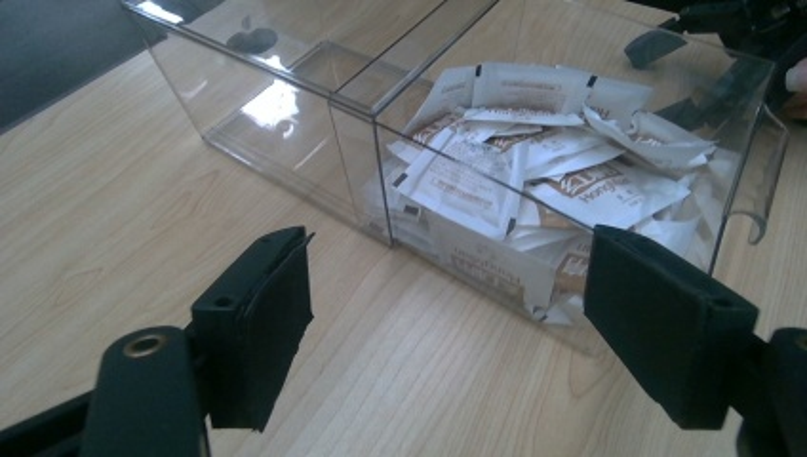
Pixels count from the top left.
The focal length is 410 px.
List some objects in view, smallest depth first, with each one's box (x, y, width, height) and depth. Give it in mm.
clear acrylic box: [124, 0, 662, 350]; 186 mm
white sugar packet: [504, 227, 77, 24]; 194 mm
white sugar packet: [527, 162, 162, 66]; 201 mm
white sugar packet: [544, 293, 46, 33]; 206 mm
white sugar packet: [430, 215, 124, 103]; 206 mm
white sugar packet: [394, 141, 129, 99]; 209 mm
white sugar packet: [527, 128, 80, 34]; 227 mm
white sugar packet: [464, 107, 120, 19]; 239 mm
white sugar packet: [386, 139, 37, 25]; 244 mm
white sugar packet: [472, 63, 118, 51]; 251 mm
white sugar packet: [404, 67, 72, 68]; 252 mm

